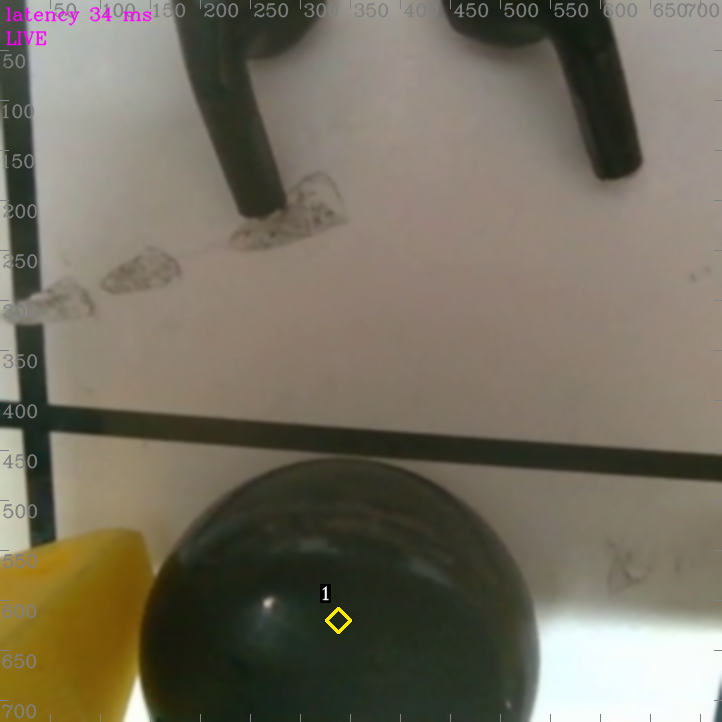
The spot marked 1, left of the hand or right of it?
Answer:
left
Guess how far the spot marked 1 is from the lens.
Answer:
approx. 82 mm
